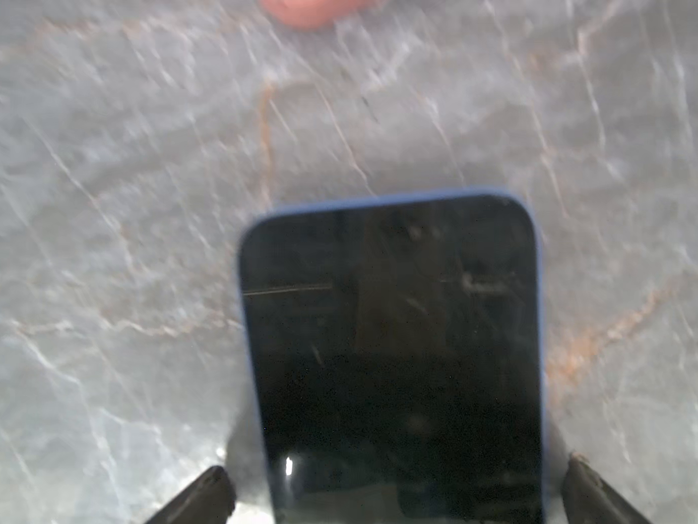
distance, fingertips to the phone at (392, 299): 2 in
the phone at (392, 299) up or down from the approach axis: up
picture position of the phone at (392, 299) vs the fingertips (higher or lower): higher
